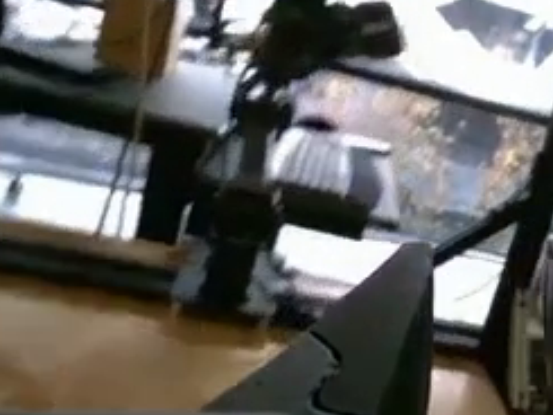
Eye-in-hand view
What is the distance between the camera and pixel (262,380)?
6.8 centimetres
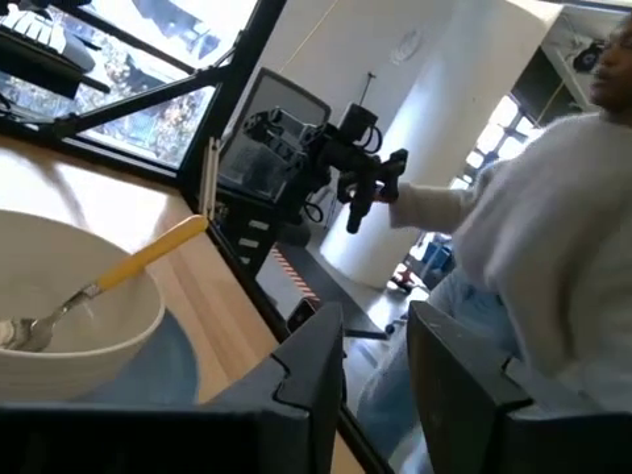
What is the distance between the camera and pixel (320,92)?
345.8 centimetres
